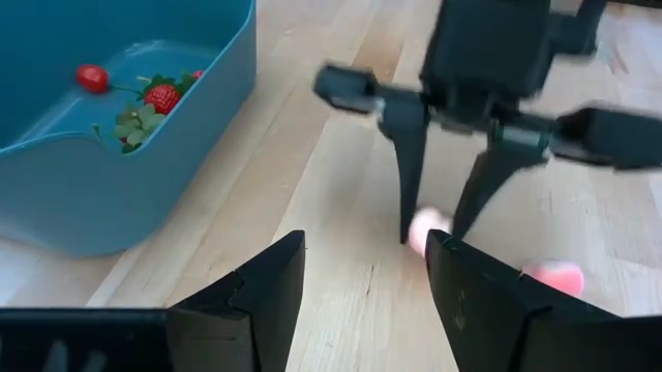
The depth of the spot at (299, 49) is 38 cm.
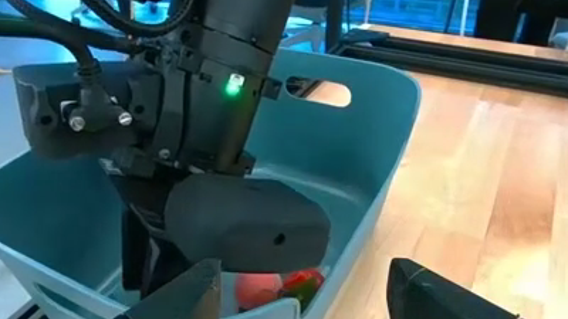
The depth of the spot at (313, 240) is 19 cm.
